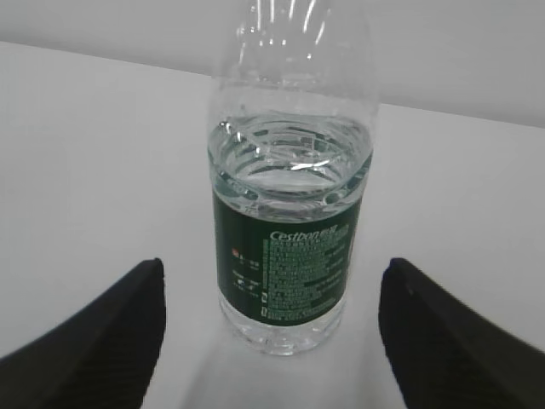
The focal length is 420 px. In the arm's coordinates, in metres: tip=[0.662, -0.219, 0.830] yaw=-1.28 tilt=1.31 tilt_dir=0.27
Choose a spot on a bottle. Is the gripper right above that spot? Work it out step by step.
Bottle: pixel (294, 102)
Going straight down, the gripper lands at: (260, 399)
Offset right in the picture ≈ 0.034 m
Offset up in the picture ≈ 0.288 m
Picture right, in the arm's axes = (cos(yaw), sin(yaw)) = (cos(-1.28), sin(-1.28)) = (0.287, -0.958)
Picture up, in the arm's axes = (-sin(yaw), cos(yaw)) = (0.958, 0.287)
Move = offset right * picture right + offset up * picture up = 0.034 * (0.287, -0.958) + 0.288 * (0.958, 0.287) = (0.286, 0.050) m
Goal = tip + move = (0.662, -0.219) + (0.286, 0.050) = (0.948, -0.169) m
Length of the move = sqrt(0.286^2 + 0.050^2) = 0.290 m
Lined up (within 0.02 m)? 0.290 >= 0.02, so no
